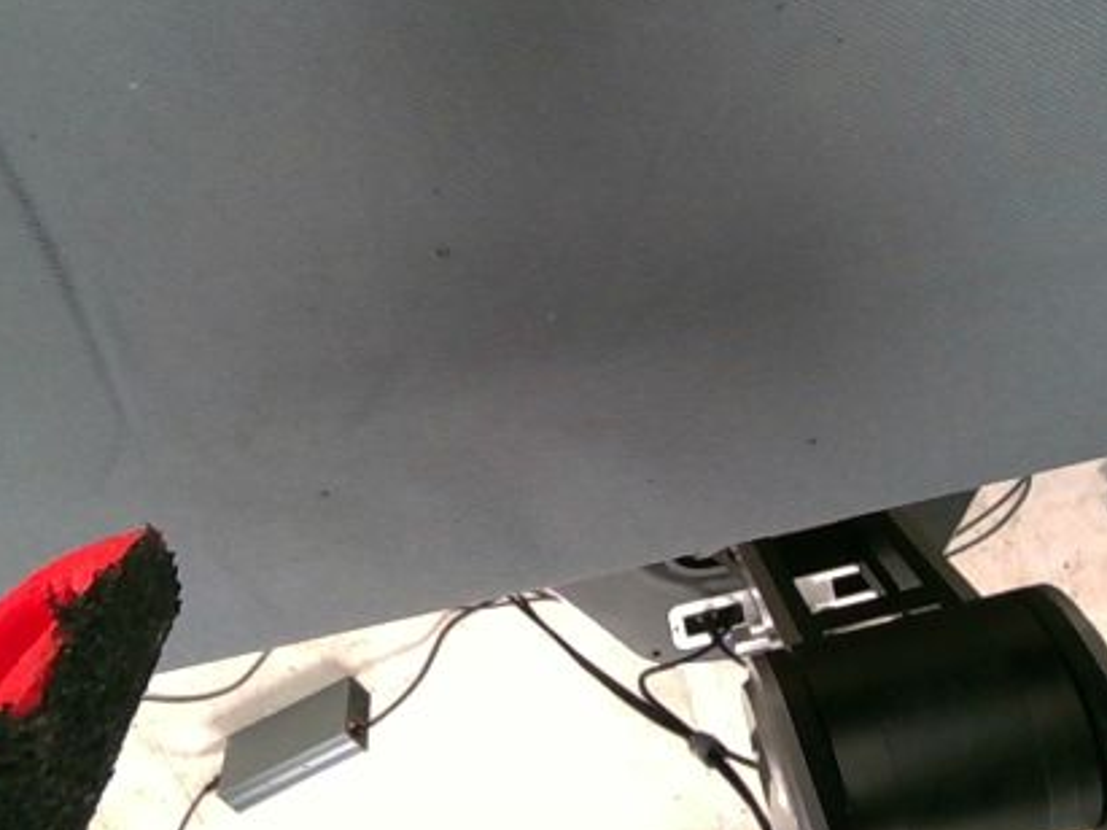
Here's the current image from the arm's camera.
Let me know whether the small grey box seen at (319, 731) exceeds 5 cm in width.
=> Yes
